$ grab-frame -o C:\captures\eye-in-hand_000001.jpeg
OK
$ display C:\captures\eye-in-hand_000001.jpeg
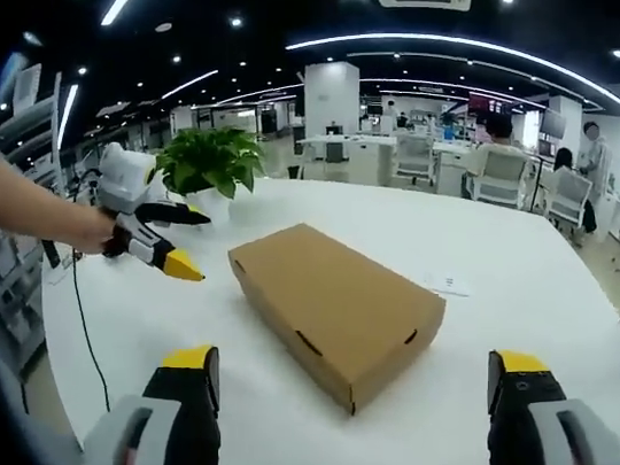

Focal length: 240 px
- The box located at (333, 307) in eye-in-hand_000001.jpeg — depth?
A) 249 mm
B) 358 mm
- A)
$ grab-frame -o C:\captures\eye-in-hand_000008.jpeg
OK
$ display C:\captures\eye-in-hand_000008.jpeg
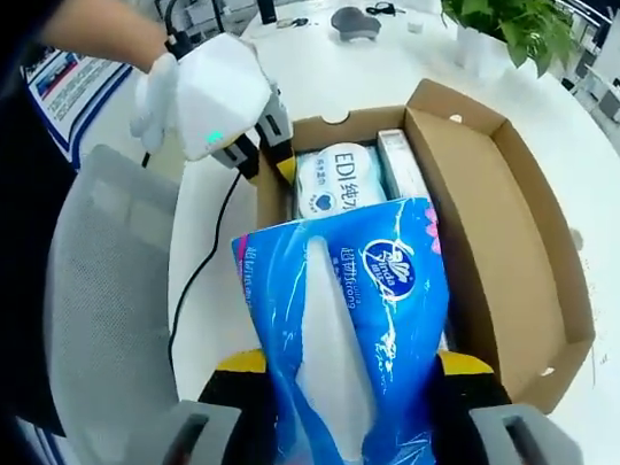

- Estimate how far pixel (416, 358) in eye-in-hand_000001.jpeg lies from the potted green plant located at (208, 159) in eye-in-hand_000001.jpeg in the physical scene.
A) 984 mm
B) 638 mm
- B)
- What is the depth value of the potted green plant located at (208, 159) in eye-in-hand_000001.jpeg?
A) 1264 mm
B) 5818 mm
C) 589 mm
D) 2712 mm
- C)
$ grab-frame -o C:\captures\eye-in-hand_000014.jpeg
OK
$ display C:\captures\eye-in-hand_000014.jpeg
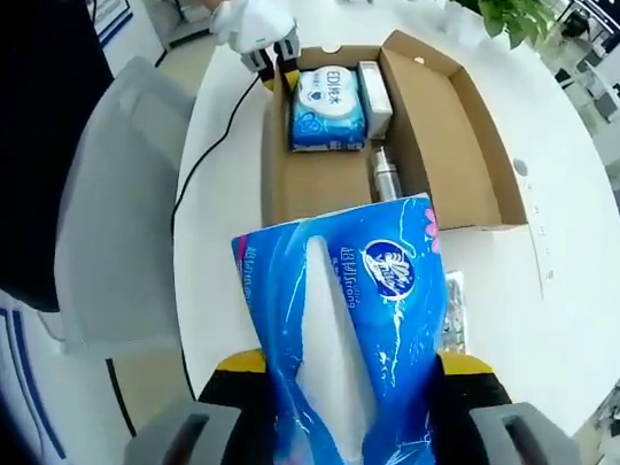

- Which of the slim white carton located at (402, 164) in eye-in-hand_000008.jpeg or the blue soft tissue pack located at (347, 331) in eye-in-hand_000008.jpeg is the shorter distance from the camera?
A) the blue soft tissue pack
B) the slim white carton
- A)
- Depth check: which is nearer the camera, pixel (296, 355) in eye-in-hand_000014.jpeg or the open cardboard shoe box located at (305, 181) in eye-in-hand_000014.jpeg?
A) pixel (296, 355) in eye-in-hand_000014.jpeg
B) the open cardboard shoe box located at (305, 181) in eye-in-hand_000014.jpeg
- A)
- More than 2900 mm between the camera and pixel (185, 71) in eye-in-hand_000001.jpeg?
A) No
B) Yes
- B)
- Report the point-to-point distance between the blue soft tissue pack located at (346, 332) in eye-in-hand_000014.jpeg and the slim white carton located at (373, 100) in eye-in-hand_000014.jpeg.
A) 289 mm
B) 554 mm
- A)
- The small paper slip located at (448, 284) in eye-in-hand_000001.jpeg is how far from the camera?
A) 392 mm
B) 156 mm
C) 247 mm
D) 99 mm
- A)
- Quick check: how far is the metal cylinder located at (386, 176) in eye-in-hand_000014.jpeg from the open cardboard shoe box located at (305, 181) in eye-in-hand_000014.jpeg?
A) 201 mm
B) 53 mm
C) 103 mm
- C)
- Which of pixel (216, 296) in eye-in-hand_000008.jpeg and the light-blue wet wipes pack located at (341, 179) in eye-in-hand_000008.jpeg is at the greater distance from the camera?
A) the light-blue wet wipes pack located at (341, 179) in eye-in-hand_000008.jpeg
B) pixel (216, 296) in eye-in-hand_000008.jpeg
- B)
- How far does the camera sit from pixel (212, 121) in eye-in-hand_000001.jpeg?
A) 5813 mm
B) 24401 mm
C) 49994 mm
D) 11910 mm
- A)
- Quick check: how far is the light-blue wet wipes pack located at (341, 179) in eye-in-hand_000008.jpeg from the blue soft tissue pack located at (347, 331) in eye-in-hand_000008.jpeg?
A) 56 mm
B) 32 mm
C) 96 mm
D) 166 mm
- D)
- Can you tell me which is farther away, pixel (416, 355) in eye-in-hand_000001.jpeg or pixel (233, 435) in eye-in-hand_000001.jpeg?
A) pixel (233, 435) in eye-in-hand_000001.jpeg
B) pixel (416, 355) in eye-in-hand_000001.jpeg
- B)
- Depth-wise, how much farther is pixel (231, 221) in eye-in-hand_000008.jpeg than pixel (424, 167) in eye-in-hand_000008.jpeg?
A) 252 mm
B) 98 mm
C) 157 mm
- B)
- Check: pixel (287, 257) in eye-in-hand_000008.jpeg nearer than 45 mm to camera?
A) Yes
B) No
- B)
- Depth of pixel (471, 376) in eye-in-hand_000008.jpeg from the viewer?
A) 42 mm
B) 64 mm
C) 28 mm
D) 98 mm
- B)
